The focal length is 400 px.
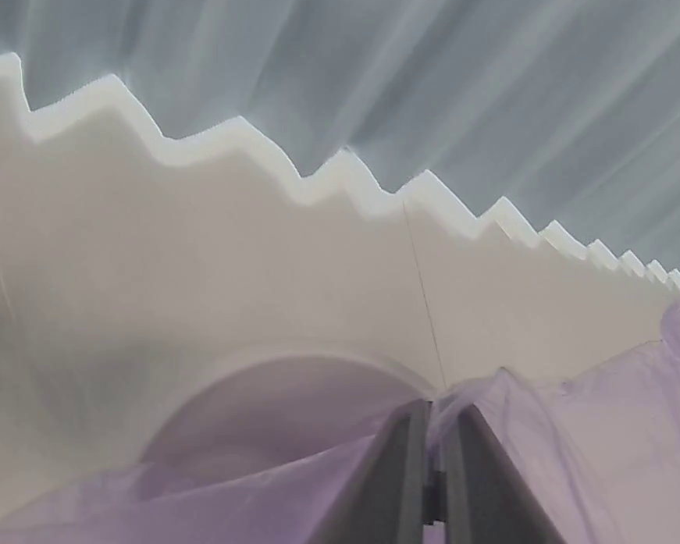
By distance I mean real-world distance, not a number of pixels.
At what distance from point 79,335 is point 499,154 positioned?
66.0cm

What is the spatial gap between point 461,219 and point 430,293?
219 mm

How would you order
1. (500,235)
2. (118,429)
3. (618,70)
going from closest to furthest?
1. (118,429)
2. (618,70)
3. (500,235)

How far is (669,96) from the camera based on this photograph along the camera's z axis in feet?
1.724

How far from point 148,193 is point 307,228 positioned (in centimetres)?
22.3

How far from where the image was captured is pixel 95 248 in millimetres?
445

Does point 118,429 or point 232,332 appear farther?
point 232,332

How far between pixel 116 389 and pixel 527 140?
0.668 m

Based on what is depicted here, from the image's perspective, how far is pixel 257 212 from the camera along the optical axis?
572 mm

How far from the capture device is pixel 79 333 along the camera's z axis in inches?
15.66

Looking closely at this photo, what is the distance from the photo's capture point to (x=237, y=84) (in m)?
0.544

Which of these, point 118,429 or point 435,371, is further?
point 435,371

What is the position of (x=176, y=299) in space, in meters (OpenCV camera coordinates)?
(-0.187, 0.034, 0.463)

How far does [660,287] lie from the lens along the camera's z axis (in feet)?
3.436

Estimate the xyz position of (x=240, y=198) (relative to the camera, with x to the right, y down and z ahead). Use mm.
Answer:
(-142, -100, 571)

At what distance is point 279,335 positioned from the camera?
0.494 meters

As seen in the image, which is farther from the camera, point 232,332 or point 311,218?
point 311,218

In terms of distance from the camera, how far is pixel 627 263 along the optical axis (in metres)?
1.009

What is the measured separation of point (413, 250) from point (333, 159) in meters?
0.208

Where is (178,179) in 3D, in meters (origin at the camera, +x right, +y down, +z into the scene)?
(-0.224, -0.119, 0.539)

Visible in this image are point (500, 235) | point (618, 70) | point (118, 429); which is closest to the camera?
point (118, 429)

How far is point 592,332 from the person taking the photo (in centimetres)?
76.4

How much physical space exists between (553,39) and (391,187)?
0.362 m
